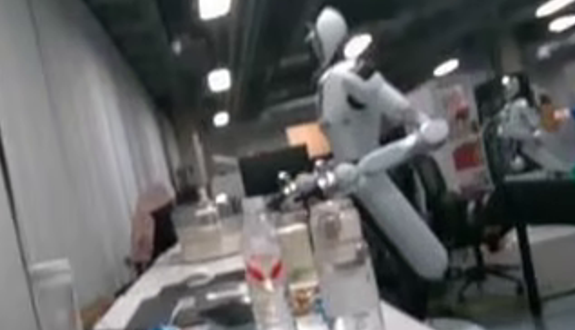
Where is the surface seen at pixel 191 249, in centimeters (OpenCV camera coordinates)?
(-36.2, 31.7, 220.8)

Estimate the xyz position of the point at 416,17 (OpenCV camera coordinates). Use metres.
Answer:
(1.625, -1.868, 7.919)

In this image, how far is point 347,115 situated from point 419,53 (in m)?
5.903

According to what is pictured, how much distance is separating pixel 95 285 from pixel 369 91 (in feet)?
8.983

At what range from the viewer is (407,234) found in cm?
228.8

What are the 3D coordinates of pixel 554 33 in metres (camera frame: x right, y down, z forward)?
(3.239, -1.586, 7.649)

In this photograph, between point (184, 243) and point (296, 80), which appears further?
point (296, 80)

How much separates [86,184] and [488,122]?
3799 millimetres

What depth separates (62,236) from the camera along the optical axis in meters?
3.552

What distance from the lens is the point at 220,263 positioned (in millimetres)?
2025

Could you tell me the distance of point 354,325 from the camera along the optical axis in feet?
2.263

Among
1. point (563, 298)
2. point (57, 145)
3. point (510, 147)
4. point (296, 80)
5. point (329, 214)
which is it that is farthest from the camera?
point (296, 80)

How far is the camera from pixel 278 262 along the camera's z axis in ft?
2.788

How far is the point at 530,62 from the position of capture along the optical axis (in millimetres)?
7667

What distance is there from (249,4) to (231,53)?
710mm

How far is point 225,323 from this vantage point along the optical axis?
966 mm

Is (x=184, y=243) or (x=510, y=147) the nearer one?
(x=184, y=243)

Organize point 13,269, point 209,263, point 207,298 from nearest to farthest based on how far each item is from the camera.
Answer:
point 207,298 → point 209,263 → point 13,269

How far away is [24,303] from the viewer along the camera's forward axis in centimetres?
272.7

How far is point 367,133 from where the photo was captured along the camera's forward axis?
2.289 metres

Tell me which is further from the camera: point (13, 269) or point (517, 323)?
point (517, 323)

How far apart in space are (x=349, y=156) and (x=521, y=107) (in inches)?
156.69

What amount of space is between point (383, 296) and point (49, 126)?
2.436 metres
